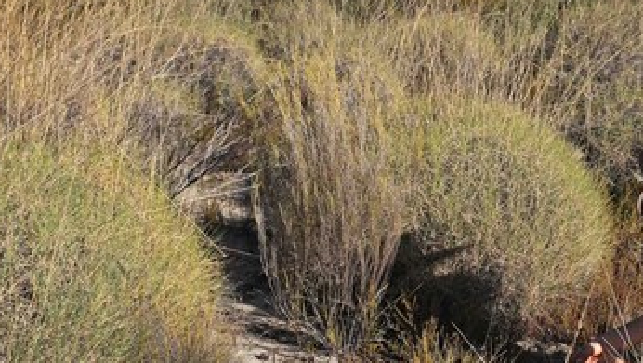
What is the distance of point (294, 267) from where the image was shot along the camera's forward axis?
508 cm

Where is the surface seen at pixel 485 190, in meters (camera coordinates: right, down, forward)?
(0.80, 0.05, 4.93)

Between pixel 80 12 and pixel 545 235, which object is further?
pixel 80 12

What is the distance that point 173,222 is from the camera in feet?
16.0

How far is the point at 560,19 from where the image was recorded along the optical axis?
342 inches

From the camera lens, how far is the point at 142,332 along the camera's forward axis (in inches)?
152

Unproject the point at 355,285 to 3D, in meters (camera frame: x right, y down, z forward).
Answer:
(0.17, 0.50, 4.99)

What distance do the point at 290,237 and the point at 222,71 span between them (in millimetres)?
2438

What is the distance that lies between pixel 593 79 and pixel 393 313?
315cm

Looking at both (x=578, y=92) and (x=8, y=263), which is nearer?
(x=8, y=263)

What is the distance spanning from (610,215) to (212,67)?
3.10 m

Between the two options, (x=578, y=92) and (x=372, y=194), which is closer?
(x=372, y=194)

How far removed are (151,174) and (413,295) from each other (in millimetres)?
1347

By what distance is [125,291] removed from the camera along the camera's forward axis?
12.4 feet

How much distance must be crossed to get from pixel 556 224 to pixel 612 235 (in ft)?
2.29

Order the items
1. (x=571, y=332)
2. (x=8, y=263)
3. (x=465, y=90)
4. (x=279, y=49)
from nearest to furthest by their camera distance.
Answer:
(x=8, y=263) < (x=571, y=332) < (x=465, y=90) < (x=279, y=49)

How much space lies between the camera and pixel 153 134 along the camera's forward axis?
617 centimetres

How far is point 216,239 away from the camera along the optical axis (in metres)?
5.62

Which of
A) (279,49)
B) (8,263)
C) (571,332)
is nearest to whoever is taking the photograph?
(8,263)

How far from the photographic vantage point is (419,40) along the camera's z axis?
6.83 m

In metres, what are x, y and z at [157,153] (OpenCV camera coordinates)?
(-0.81, -0.15, 5.31)

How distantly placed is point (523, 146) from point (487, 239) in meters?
0.60

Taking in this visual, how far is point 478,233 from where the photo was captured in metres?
4.86
